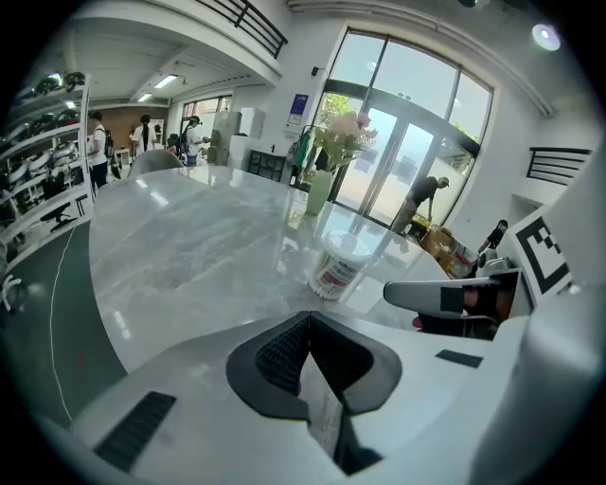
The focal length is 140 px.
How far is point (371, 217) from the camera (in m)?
2.971
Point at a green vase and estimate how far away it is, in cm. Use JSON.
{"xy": [320, 189], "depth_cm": 37.1}
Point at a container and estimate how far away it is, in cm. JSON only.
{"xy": [346, 255], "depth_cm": 14.6}
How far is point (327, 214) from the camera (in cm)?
45.1
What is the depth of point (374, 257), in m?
0.310
